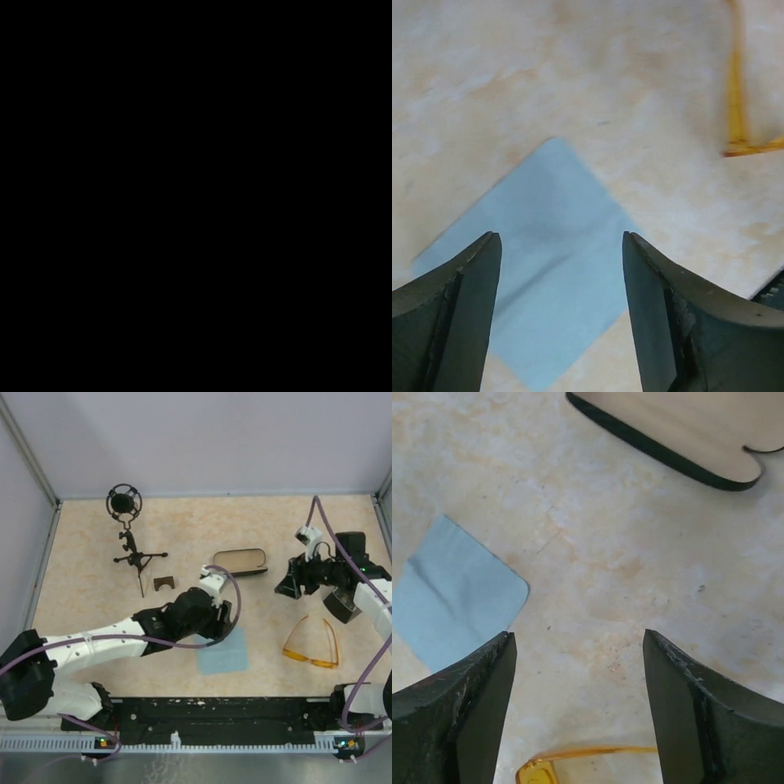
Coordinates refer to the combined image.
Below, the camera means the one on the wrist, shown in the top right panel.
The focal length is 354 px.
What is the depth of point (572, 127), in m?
0.262
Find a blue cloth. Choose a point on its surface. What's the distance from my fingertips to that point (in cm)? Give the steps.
Where the fingertips would meet: pixel (560, 241), depth: about 14.9 cm
Blue cloth: pixel (551, 196), depth: about 25.7 cm
Forward = object depth - fingertip depth = 25.7 - 14.9 = 10.8 cm
Right of the fingertips: about -0.6 cm
Down from the fingertips: about -1.9 cm
Straight-line distance = sqrt(forward^2 + right^2 + down^2) = sqrt(10.8^2 + (-0.6)^2 + (-1.9)^2) = 11.0 cm
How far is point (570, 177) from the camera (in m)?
0.260
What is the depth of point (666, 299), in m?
0.086
